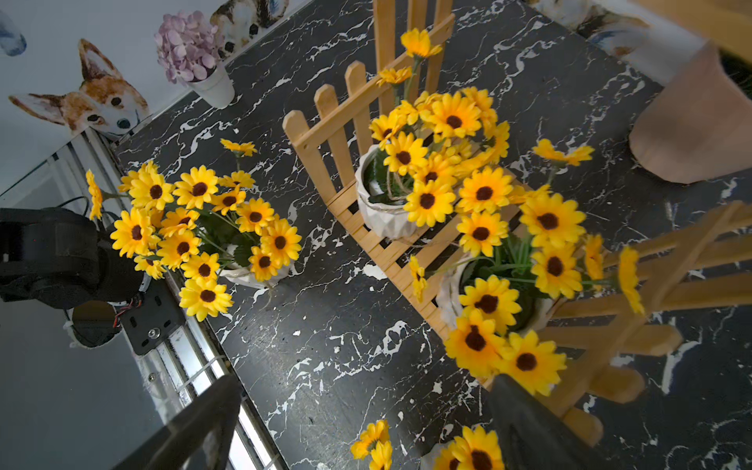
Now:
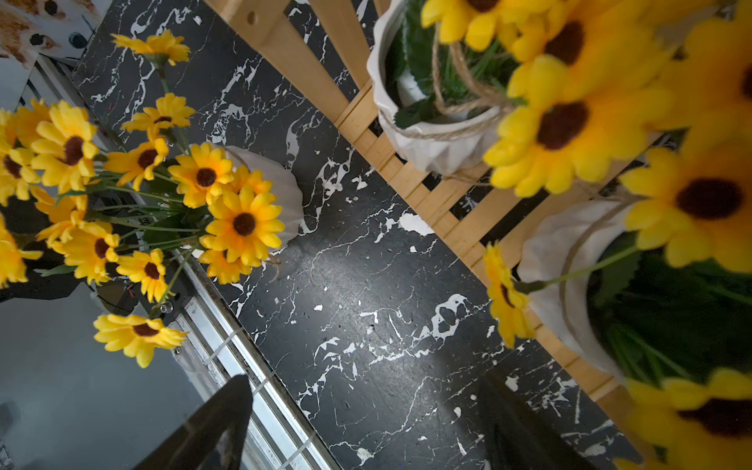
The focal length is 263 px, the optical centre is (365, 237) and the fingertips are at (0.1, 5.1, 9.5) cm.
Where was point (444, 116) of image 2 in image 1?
[392, 202]
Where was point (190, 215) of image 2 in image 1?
[235, 241]
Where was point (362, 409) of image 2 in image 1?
[325, 422]
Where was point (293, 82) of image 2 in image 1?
[311, 176]
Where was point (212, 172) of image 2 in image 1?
[260, 214]
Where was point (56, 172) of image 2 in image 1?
[186, 198]
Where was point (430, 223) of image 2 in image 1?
[383, 270]
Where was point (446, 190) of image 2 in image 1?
[394, 248]
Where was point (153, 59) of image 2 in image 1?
[237, 153]
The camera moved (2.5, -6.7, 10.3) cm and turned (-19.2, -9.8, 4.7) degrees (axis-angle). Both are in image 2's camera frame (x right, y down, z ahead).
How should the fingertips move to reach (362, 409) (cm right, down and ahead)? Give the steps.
Same point in image 1: (325, 422)
Lens distortion: small
Corrected for the turn = (325, 422) rotated by (19.2, 9.8, -4.7) degrees = (383, 312)
Parallax in y = 312 - 409 = -97 px
Pixels from centre = 312 - 237 = 75 px
Depth = (focal length × move down - pixels from centre × move ahead) / parallax = (263 × (-6.7) - 75 × 10.3) / (-97) = (-1762.1 - 772.5) / (-97) = -2534.6 / (-97) = 26.1 cm
Right of the camera ≈ -0.2 cm
Down from the camera ≈ 15.9 cm
From the fingertips = (right, down, depth) - fingertips = (-0.2, 15.9, 26.1) - (0.1, 5.1, 9.5) = (-0.3, 10.8, 16.6) cm
Would the fingertips close on that exact spot? no
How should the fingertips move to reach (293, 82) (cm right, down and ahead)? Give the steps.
Same point in image 1: (311, 176)
Lens distortion: small
Corrected for the turn = (311, 176) rotated by (19.2, 9.8, -4.7) degrees = (343, 78)
Parallax in x = 343 - 293 = 50 px
Pixels from centre = 343 - 365 = -22 px
Depth = (focal length × move right - pixels from centre × move ahead) / parallax = (263 × 2.5 - (-22) × 10.3) / 50 = (657.5 - (-226.6)) / 50 = 884.1 / 50 = 17.7 cm
Right of the camera ≈ -4.8 cm
Down from the camera ≈ -9.7 cm
From the fingertips = (right, down, depth) - fingertips = (-4.8, -9.7, 17.7) - (0.1, 5.1, 9.5) = (-4.9, -14.8, 8.2) cm
Would the fingertips close on that exact spot? no
